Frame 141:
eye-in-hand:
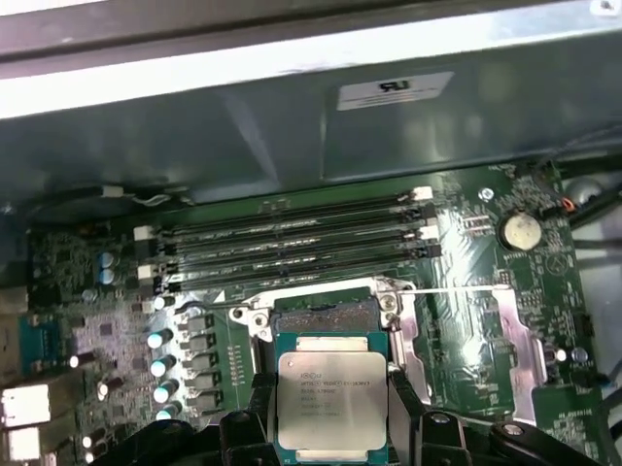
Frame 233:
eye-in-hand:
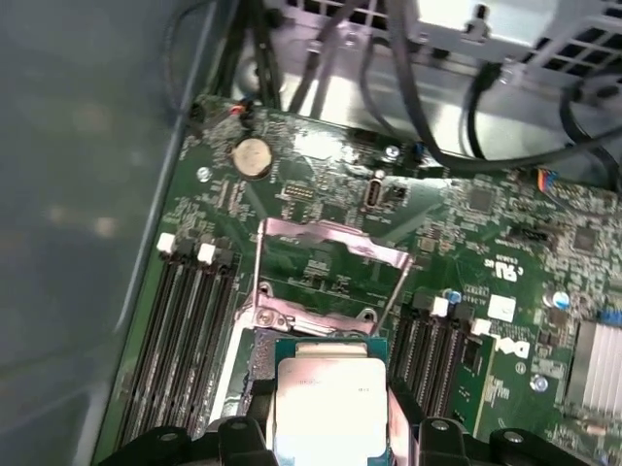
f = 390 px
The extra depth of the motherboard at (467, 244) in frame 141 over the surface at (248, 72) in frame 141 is 5.7 inches.
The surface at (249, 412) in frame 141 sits 4.5 inches from the camera.
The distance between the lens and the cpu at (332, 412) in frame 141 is 5.9 inches.
